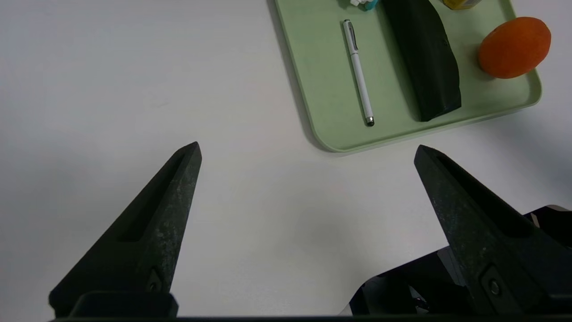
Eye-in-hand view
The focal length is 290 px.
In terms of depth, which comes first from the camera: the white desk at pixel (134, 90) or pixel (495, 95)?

Closer: the white desk at pixel (134, 90)

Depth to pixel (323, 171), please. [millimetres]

It's about 325 mm away.

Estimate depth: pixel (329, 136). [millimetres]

That's 332 mm.

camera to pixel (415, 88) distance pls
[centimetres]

Its depth is about 36 cm.

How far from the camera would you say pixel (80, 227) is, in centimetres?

The depth is 25 cm.

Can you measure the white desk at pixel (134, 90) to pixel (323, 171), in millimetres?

Close to 214 mm.

